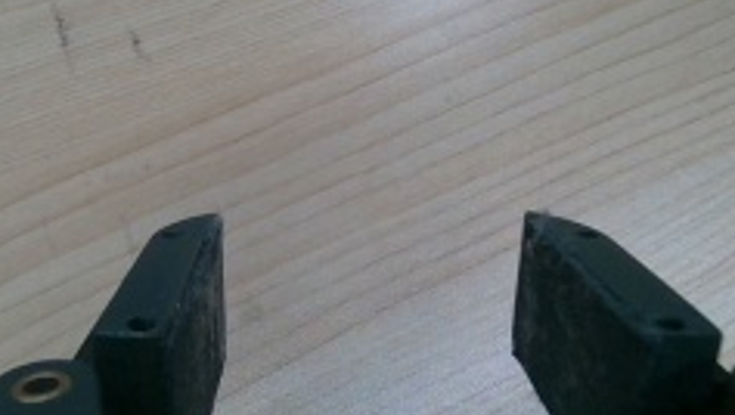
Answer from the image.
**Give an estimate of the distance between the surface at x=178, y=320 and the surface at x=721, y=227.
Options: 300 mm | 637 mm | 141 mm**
141 mm

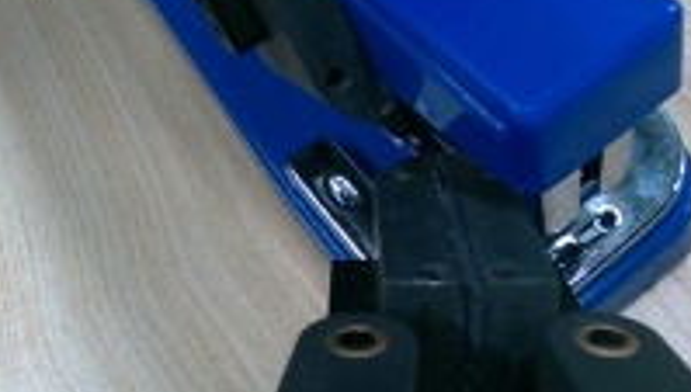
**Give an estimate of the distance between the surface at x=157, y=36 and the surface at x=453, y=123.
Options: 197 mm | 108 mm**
108 mm

